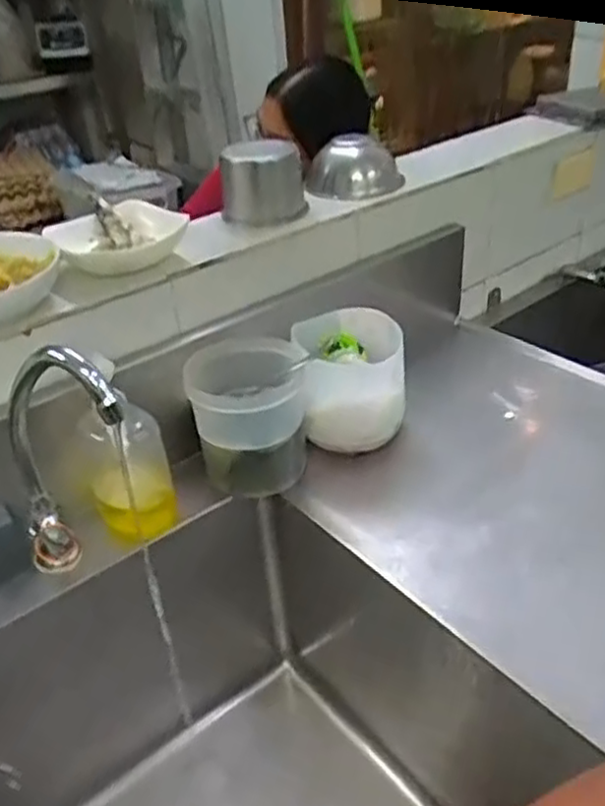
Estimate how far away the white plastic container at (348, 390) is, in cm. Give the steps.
Edge pixels: (349, 307), (349, 454)
Physical size ≈ 19.3 cm
Apparent size = 454 - 307 = 147 px
Focal length ≈ 720 px
Distance from the camera = focal length * physical size / apparent size = 720 * 19.3 / 147 = 94.5 cm
